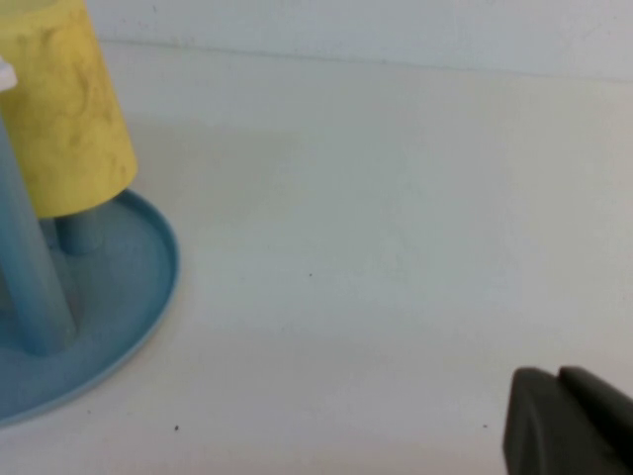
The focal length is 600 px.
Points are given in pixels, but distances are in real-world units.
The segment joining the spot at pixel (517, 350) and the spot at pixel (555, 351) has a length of 2.0cm.
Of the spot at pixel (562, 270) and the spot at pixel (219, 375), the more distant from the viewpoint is the spot at pixel (562, 270).
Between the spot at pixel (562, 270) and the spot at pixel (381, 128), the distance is 18.8cm.
